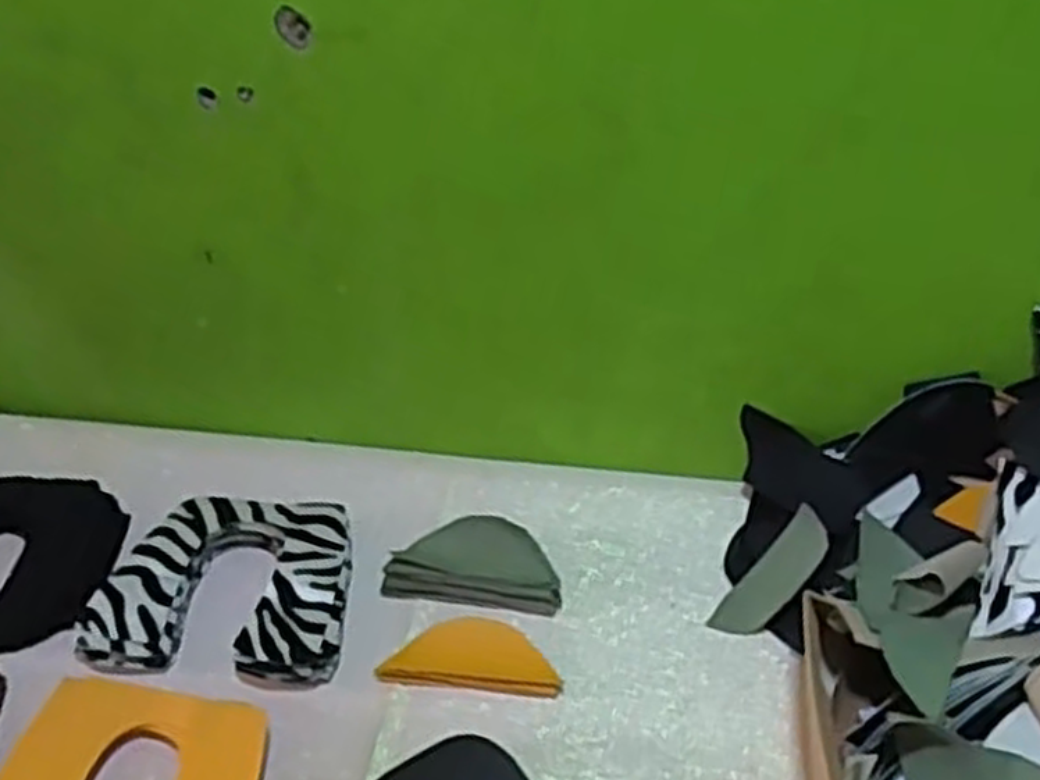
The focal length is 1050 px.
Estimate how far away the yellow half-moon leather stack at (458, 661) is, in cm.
66.7
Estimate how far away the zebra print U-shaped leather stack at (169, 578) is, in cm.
69.0
